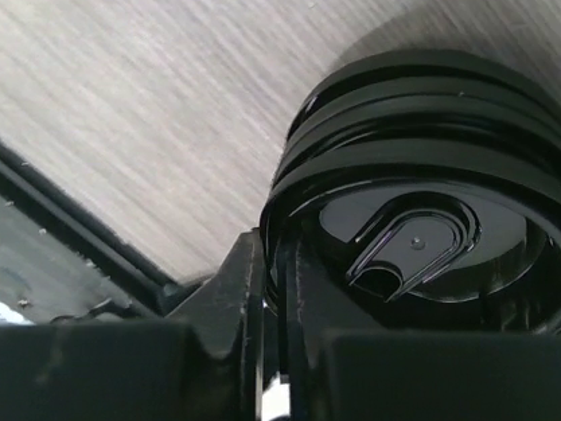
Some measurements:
Question: Okay, how far behind the point at (x=476, y=80) does the point at (x=89, y=139) sit? (in metres)
Answer: 0.099 metres more distance.

Question: What is the distance between the camera and the point at (x=370, y=171)? (in metres)
Answer: I'd say 0.117 metres.

Question: If you measured straight from the point at (x=455, y=229) to the point at (x=170, y=409) with a ruler, what would you get? (in metres)
Answer: Roughly 0.108 metres in a straight line.

